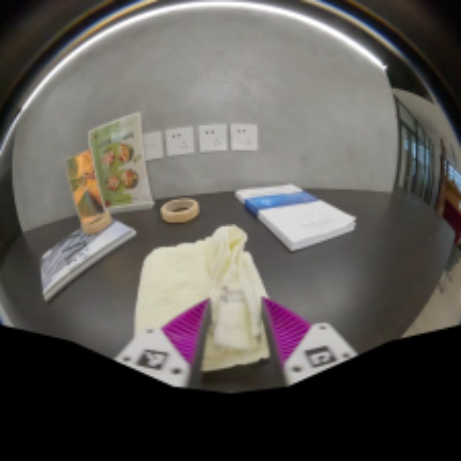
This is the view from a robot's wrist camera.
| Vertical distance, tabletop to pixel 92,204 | 8.3 centimeters |
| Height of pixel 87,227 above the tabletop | 2.9 centimeters |
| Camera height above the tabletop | 20.5 centimeters |
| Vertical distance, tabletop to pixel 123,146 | 21.1 centimeters |
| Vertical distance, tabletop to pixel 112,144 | 22.8 centimeters |
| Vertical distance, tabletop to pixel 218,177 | 5.6 centimeters |
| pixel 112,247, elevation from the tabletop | 0.0 centimeters |
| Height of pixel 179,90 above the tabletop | 36.9 centimeters |
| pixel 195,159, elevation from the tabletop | 12.5 centimeters |
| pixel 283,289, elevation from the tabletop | 0.0 centimeters |
